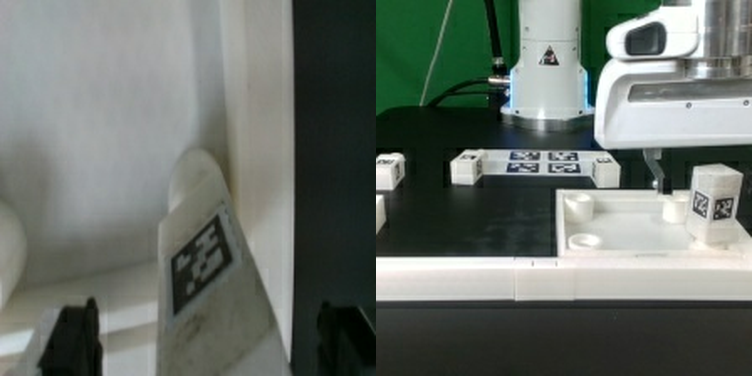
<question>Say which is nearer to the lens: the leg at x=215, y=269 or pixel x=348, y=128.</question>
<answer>the leg at x=215, y=269</answer>
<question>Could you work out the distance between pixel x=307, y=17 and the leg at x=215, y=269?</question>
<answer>105 mm</answer>
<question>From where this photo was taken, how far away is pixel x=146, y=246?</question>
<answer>161 mm</answer>
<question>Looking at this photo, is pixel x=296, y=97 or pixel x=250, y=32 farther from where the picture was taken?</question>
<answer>pixel x=296, y=97</answer>
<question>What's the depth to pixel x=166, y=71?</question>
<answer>144 mm</answer>
